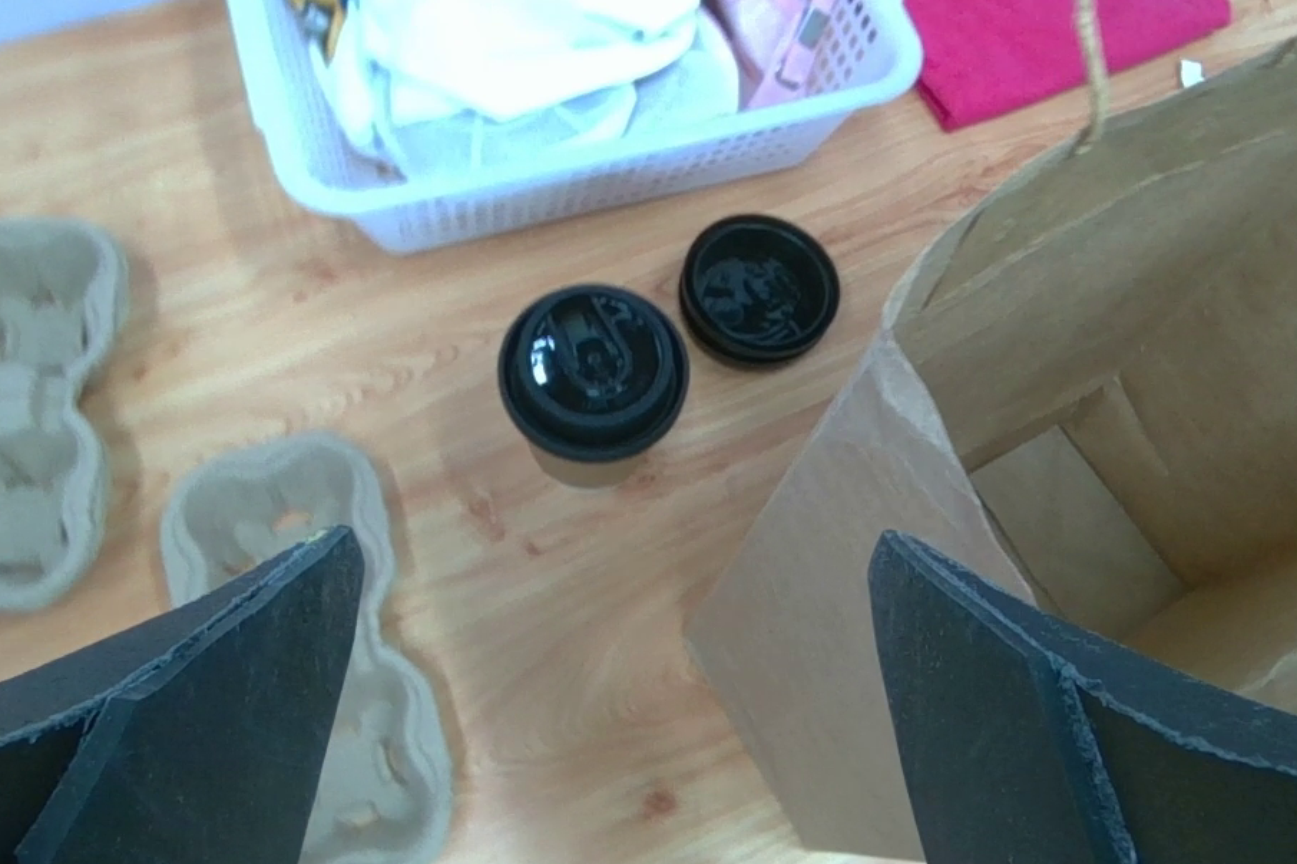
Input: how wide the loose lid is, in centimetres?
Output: about 9.2 cm
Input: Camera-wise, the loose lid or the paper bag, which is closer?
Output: the paper bag
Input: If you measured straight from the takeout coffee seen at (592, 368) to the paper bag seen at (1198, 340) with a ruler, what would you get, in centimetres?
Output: about 27.5 cm
